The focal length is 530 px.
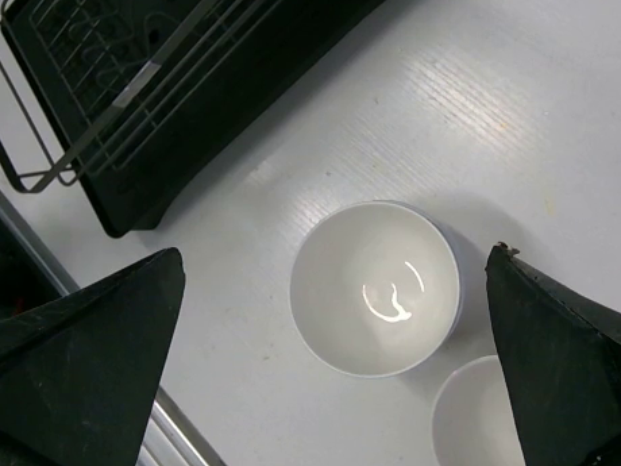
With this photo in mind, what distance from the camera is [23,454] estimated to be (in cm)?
8.4

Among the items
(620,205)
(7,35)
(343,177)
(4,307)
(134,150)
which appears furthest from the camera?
(4,307)

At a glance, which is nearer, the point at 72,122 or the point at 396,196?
the point at 396,196

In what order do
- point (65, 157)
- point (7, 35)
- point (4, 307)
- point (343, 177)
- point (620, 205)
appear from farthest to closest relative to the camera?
point (4, 307) → point (7, 35) → point (343, 177) → point (65, 157) → point (620, 205)

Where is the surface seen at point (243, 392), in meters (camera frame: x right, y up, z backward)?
(-0.062, -0.148, -0.515)

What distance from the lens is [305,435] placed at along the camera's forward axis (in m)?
0.49

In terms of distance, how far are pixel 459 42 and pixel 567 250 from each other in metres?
0.18

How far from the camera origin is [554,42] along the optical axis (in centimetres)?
37.9

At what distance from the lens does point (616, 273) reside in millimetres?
367

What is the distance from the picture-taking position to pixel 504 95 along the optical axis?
398 mm

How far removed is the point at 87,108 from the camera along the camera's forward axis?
0.52m

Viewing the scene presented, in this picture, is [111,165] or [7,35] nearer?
[111,165]

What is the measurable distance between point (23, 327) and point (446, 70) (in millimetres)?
388

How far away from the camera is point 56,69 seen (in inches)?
21.29

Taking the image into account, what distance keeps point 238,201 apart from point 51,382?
424 mm

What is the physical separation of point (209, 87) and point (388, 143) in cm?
16.4

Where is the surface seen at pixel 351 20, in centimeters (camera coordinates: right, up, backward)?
(3.3, 17.0, -41.4)

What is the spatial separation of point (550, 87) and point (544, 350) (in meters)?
0.34

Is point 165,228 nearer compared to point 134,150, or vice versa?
point 134,150

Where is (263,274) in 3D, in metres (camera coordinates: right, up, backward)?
(-0.042, -0.038, -0.501)

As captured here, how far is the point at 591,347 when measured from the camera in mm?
81

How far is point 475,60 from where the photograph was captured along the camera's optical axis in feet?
1.33

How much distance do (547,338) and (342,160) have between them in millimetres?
371
